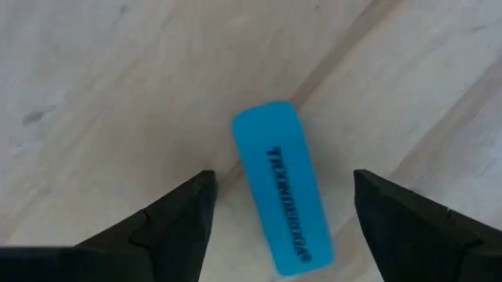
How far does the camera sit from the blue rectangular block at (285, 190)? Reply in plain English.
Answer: Maybe 4.3 inches.
